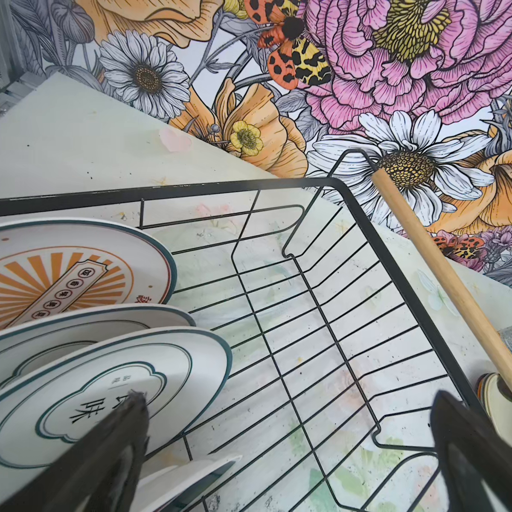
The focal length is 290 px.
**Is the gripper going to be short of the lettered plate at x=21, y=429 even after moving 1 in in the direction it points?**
yes

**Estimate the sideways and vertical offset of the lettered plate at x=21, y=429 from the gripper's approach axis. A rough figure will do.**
15 cm to the left; 8 cm down

